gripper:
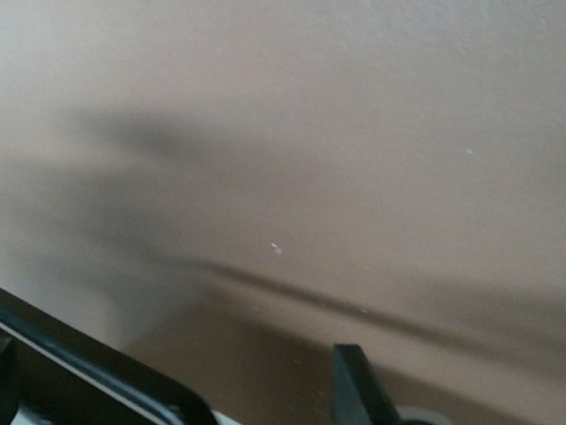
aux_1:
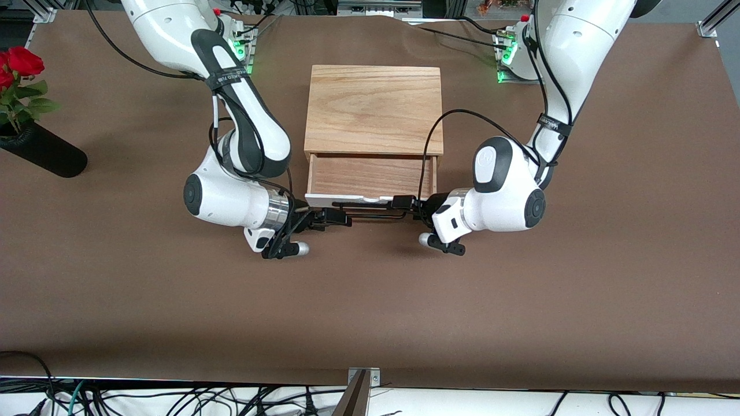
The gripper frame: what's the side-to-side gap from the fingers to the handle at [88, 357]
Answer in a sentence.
The left/right displacement of the handle at [88, 357] relative to the tool tip is 0.037 m left.
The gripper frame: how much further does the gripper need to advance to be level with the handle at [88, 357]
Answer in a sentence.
Projected onto the approach axis, the distance from the fingertips to the handle at [88, 357] comes to 0.038 m.
